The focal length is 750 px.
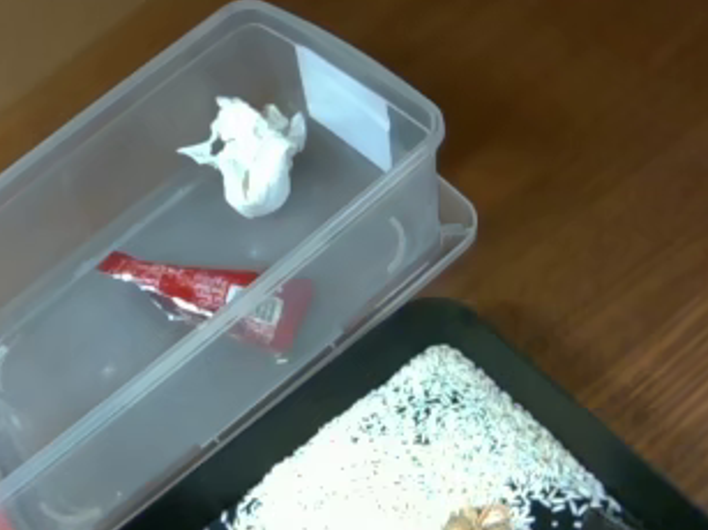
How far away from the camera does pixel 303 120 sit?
49.5 centimetres

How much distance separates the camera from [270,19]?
0.455 metres

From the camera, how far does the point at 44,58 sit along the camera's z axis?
62.1 cm

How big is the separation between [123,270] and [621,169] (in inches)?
11.91

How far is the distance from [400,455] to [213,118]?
0.828 ft

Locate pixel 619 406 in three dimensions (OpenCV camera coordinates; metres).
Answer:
(0.126, 0.069, 0.392)

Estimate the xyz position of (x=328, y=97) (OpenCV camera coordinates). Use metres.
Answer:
(-0.017, -0.102, 0.463)

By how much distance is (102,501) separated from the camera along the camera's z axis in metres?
0.386

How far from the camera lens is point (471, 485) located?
0.379 meters

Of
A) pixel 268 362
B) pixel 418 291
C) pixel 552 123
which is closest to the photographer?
pixel 268 362

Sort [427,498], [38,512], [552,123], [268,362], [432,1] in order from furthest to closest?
[432,1] → [552,123] → [268,362] → [427,498] → [38,512]

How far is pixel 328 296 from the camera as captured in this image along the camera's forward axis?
0.402 metres

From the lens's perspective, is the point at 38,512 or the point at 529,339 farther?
the point at 529,339

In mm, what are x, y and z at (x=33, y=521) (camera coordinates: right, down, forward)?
(-159, 129, 350)

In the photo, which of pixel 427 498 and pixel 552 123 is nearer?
pixel 427 498

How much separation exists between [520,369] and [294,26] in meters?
0.232

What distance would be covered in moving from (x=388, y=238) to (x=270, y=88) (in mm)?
162

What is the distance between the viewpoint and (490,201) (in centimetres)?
47.2

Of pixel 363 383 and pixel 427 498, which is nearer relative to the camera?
pixel 427 498

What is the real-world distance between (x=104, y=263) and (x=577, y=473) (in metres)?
0.295

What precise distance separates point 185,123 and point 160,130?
0.77 inches

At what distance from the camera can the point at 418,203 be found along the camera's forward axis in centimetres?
39.8

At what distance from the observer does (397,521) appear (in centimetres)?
37.4
